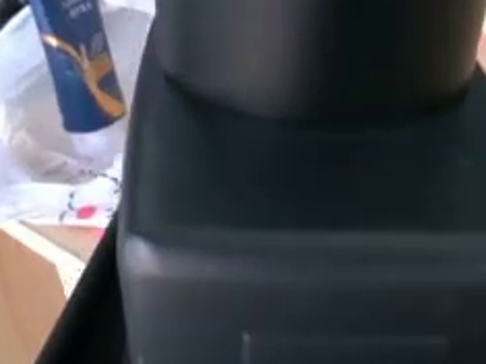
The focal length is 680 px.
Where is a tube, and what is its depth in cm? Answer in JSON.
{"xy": [65, 42], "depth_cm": 54.5}
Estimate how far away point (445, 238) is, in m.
0.054
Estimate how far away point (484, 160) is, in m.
0.061
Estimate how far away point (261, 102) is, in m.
0.064
